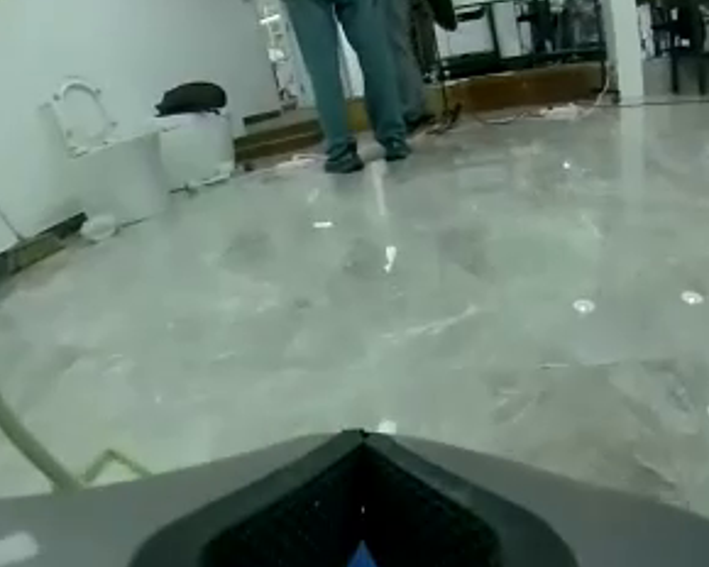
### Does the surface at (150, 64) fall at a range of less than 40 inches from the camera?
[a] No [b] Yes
[a]

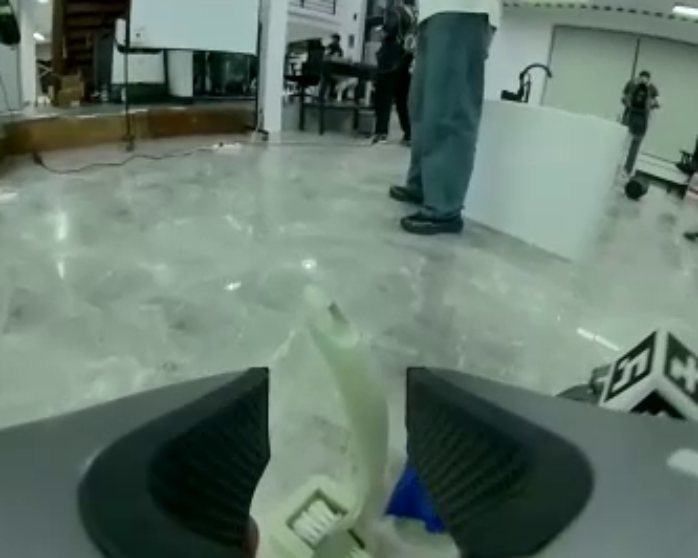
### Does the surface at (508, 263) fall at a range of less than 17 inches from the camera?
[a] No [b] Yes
[a]

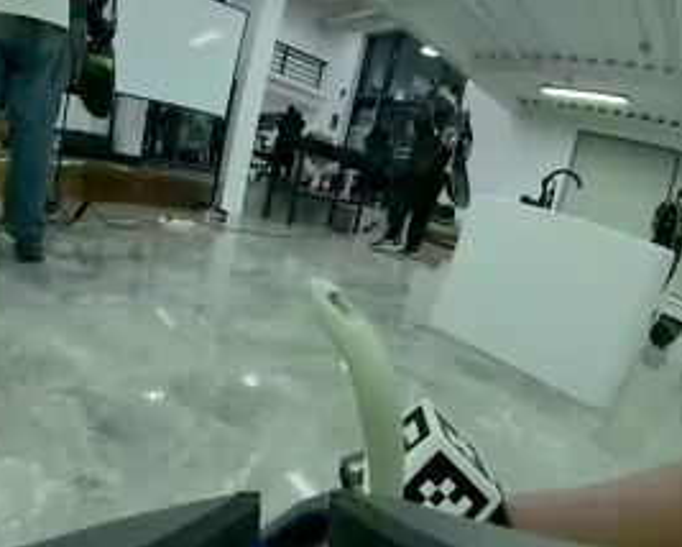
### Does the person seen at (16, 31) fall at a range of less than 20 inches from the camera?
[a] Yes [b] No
[b]

